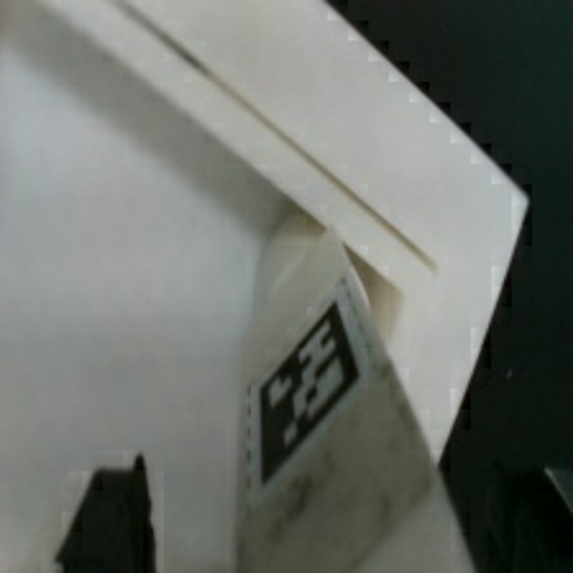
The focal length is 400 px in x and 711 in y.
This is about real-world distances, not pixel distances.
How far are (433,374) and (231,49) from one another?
77mm

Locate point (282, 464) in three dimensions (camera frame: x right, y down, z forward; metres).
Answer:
(-0.001, 0.019, 0.075)

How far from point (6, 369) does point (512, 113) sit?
175 mm

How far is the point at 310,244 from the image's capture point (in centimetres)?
11.7

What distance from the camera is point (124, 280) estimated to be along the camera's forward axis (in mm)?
129

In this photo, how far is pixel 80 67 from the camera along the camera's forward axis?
117mm

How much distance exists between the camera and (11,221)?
0.399 ft

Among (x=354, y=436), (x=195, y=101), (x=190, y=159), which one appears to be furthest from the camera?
(x=190, y=159)

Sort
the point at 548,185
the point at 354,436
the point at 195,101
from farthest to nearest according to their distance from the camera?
the point at 548,185 > the point at 195,101 > the point at 354,436

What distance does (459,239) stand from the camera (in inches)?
4.50

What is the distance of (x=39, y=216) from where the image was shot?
122 millimetres

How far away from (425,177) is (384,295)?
0.072ft

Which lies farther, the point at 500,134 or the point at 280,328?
the point at 500,134

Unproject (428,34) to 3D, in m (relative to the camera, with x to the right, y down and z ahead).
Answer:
(0.045, -0.045, 0.131)

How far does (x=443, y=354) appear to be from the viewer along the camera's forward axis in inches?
4.71

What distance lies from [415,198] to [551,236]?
73 mm

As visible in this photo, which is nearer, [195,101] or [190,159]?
[195,101]

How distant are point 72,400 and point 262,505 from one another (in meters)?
0.09

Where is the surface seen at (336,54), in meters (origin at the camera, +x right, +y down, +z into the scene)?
(0.012, -0.032, 0.102)

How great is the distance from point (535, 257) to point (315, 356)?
0.11 meters

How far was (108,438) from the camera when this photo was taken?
139mm

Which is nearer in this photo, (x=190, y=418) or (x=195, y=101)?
(x=195, y=101)

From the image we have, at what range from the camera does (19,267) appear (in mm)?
124
